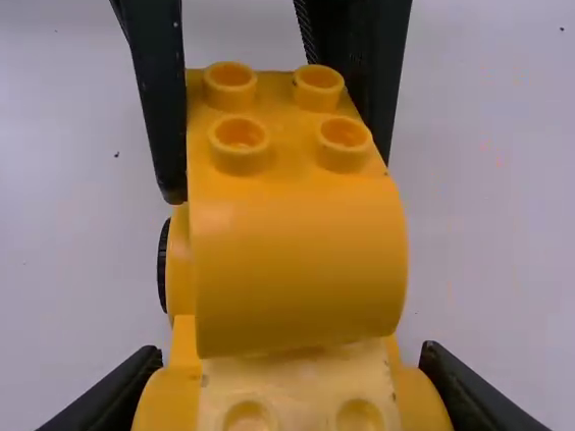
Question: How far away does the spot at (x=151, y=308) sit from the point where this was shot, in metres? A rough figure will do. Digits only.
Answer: 0.11

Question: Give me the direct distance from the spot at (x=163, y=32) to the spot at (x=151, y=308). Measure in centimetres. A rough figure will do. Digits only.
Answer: 8

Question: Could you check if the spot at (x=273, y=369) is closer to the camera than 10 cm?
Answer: Yes.

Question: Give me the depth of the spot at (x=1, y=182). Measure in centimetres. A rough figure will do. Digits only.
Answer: 14

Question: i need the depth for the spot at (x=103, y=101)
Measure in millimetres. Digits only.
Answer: 180

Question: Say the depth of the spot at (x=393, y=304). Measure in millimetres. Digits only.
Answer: 62

